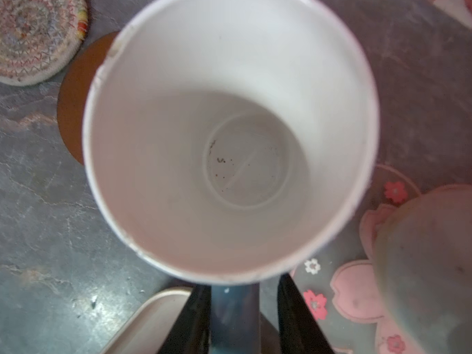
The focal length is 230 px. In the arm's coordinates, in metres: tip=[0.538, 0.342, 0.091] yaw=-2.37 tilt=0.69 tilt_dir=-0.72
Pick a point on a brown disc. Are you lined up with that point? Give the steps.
Brown disc: pixel (77, 81)
Spot straight below the gripper: (242, 290)
Gap right in the image: about -0.134 m
Gap up in the image: about 0.120 m
Image right, in the arm's axes = (cos(yaw), sin(yaw)) = (cos(-2.37), sin(-2.37)) = (-0.717, -0.697)
Image up, in the arm's axes = (-sin(yaw), cos(yaw)) = (0.697, -0.717)
Move = gap right * image right + gap up * image up = -0.134 * (-0.717, -0.697) + 0.120 * (0.697, -0.717) = (0.180, 0.007) m
New position = tip + move = (0.538, 0.342) + (0.180, 0.007) = (0.718, 0.349) m
Length of the move = sqrt(0.180^2 + 0.007^2) = 0.180 m
Lined up (within 0.02 m)? 0.180 >= 0.02, so no
